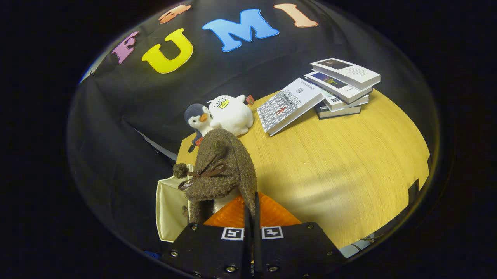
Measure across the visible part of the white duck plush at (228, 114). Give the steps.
Actual size ≈ 16.1 cm
Edge pixels: (212, 117), (252, 112)
Size in the image = √((252 − 212)² + (117 − 112)²) = 40 px
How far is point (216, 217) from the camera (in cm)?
9.0
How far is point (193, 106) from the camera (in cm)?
43.5
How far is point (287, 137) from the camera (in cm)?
41.9
